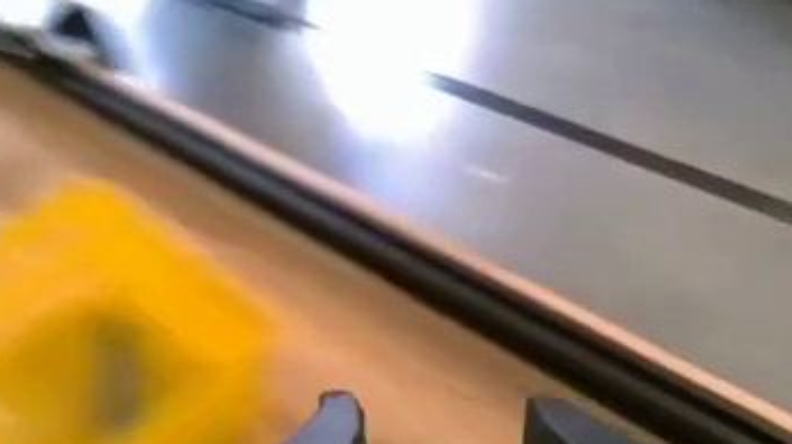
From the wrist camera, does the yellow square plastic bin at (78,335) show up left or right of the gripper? Relative to the end effector, the yellow square plastic bin at (78,335) falls on the left.
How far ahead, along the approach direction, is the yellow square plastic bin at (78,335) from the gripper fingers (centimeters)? The remaining forward travel before the fingers are even with the yellow square plastic bin at (78,335) is 23.6 cm.
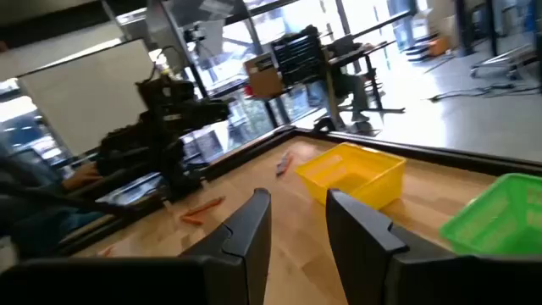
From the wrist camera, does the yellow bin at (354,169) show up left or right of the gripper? Relative to the end effector, the yellow bin at (354,169) falls on the right.
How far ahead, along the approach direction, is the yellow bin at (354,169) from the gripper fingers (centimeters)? The remaining forward travel before the fingers are even with the yellow bin at (354,169) is 35.7 cm.
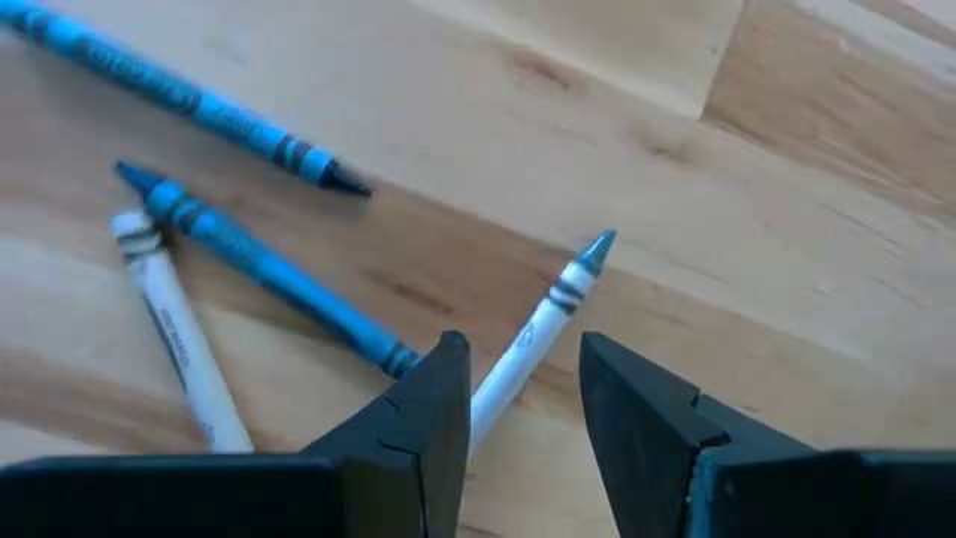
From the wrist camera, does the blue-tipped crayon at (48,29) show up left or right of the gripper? Relative to the end effector, the blue-tipped crayon at (48,29) falls on the left.
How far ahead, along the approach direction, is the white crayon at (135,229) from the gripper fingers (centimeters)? The remaining forward travel before the fingers are even with the white crayon at (135,229) is 1.2 cm.
